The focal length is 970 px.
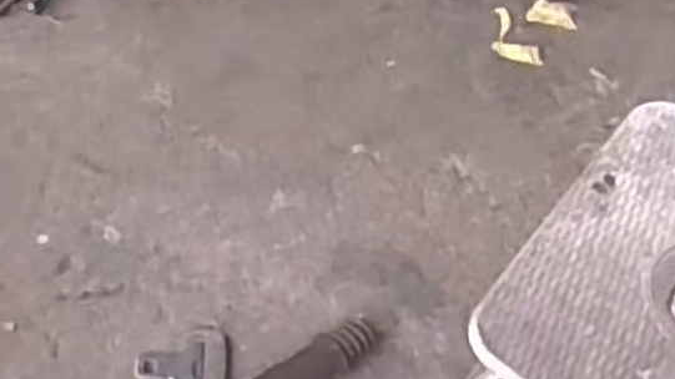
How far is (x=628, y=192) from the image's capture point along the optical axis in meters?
0.707

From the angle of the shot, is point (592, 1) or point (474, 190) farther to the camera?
point (592, 1)

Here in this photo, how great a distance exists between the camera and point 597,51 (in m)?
1.122

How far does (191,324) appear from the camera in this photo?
0.859 meters

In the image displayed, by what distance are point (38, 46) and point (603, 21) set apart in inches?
25.53

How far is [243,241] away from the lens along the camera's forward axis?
0.919 meters

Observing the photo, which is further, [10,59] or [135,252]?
[10,59]

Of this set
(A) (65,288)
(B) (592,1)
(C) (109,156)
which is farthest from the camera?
(B) (592,1)

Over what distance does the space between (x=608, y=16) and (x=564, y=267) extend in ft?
1.907

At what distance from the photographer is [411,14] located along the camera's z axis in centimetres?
111.9

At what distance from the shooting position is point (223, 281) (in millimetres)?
889

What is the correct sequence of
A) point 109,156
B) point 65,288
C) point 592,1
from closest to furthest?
point 65,288
point 109,156
point 592,1

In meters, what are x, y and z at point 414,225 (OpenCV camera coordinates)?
(0.072, 0.033, 0.953)

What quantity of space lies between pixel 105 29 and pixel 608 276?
2.118ft

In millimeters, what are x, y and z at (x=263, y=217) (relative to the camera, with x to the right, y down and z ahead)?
(-72, 27, 938)

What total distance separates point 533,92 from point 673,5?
238 mm

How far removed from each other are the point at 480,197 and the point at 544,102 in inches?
6.08

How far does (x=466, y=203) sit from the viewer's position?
97.5 cm

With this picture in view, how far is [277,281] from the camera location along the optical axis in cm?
89.6

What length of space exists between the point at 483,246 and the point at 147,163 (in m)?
0.335

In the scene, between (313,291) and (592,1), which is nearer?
(313,291)

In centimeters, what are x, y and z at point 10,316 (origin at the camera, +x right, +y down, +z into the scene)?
(-29.3, 11.5, 84.5)

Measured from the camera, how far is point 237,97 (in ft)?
3.341
